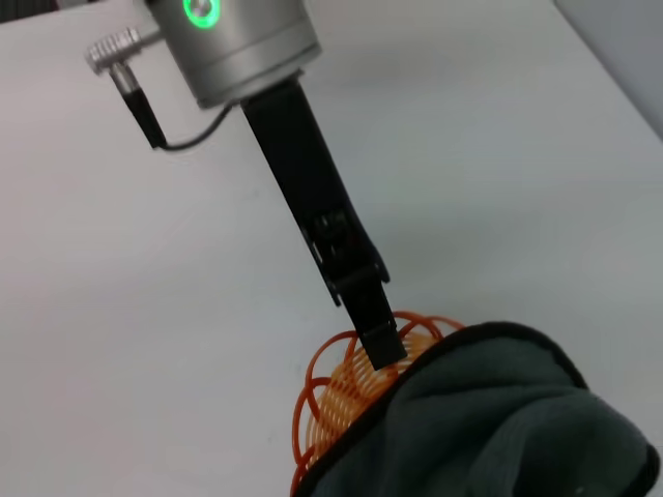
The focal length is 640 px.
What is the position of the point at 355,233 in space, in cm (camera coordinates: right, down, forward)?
(1.5, -0.3, 24.0)

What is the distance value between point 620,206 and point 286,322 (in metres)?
0.239

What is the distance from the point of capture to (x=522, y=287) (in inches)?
16.64

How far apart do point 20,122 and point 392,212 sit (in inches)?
10.70

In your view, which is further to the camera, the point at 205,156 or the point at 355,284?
the point at 205,156

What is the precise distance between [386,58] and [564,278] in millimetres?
203

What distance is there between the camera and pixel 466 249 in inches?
16.96

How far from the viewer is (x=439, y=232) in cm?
43.4

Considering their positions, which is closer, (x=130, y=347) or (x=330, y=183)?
(x=330, y=183)

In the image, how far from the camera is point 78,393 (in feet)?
1.316

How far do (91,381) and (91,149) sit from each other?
0.525ft

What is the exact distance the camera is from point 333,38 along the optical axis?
0.490 meters

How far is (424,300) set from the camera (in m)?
0.420

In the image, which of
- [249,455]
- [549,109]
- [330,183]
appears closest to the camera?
[330,183]

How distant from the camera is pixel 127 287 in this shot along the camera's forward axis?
1.382 ft

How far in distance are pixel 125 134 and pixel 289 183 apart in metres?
0.259

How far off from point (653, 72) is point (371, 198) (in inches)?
9.12

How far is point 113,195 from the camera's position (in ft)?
1.446

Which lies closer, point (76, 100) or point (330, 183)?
point (330, 183)

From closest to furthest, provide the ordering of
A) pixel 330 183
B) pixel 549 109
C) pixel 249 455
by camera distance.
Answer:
pixel 330 183 < pixel 249 455 < pixel 549 109

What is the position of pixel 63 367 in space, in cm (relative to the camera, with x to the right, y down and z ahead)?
(-15.7, 7.8, 40.6)

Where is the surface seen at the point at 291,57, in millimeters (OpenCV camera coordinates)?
(-8, -63, 218)

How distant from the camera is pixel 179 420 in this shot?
15.59 inches
